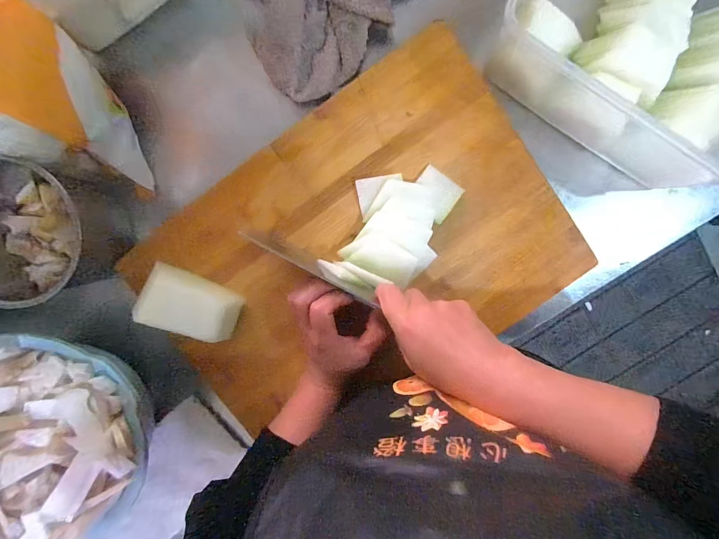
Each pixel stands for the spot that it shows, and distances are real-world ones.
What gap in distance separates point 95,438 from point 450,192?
0.411 meters

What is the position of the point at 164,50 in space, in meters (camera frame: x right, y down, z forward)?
(-0.214, -0.242, 0.408)

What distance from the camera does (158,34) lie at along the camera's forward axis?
0.399 meters

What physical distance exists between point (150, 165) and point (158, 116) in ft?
0.187

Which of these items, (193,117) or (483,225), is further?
(193,117)

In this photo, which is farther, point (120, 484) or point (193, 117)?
point (193, 117)

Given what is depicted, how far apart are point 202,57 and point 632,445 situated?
0.555m

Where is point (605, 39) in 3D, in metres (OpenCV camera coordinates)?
(0.242, -0.225, 0.336)

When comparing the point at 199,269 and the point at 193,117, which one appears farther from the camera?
the point at 193,117

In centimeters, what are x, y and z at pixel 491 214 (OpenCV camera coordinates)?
(14.6, -6.0, 37.9)

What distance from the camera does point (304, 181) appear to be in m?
0.389

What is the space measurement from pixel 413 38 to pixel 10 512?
22.89 inches

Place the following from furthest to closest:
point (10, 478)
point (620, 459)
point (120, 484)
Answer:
1. point (120, 484)
2. point (10, 478)
3. point (620, 459)

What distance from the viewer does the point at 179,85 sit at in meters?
0.426

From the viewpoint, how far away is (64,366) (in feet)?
1.108

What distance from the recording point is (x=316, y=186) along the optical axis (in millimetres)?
389

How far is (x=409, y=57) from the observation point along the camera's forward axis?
36.6 centimetres

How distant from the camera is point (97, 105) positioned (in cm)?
35.7

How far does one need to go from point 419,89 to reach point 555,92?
0.135m

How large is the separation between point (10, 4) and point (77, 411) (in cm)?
32.8

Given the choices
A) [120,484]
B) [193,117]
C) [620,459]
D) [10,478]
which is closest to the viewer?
[620,459]

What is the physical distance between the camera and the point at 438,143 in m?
0.376

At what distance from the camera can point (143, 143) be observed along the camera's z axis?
411 millimetres
